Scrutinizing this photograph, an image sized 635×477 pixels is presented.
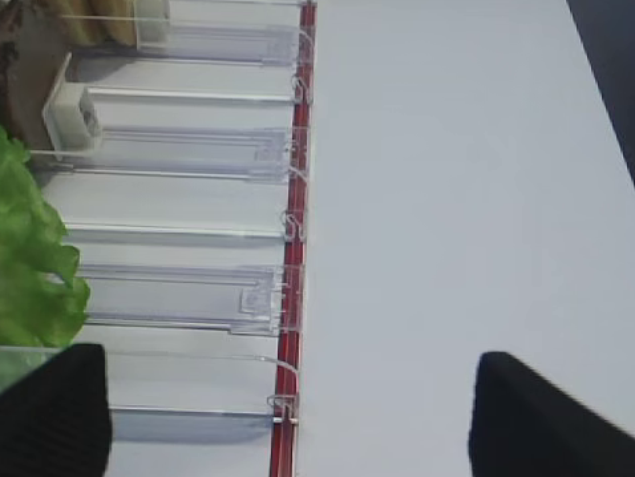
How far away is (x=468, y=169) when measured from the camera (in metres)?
0.407

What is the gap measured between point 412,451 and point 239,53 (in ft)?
0.992

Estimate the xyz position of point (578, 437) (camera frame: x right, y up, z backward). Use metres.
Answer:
(0.035, -0.027, -0.088)

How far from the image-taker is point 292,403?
1.008 feet

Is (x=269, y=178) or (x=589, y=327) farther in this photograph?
(x=269, y=178)

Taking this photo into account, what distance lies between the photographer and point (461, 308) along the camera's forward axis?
0.344 metres

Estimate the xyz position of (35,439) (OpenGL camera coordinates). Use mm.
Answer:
(-39, -27, -88)

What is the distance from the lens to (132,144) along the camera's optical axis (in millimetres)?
406

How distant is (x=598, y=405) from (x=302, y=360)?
0.143 metres

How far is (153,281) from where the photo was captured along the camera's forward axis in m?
0.345

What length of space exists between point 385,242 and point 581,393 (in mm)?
125

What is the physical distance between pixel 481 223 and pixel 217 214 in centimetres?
15.4

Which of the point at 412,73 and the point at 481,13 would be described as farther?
the point at 481,13

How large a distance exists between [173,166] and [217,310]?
0.108m

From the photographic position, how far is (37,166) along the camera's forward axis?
37.8 cm

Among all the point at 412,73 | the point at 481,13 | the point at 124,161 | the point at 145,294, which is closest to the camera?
the point at 145,294

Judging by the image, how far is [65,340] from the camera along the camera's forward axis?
0.922ft

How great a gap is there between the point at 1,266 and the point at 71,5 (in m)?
0.200

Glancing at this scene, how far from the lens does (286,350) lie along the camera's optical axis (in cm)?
32.4

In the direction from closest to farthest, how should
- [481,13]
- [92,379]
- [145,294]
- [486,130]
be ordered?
[92,379]
[145,294]
[486,130]
[481,13]

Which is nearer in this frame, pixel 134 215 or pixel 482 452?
pixel 482 452

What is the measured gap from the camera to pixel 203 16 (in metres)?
0.492

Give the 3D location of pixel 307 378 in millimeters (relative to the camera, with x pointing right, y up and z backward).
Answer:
(-5, -68, -315)
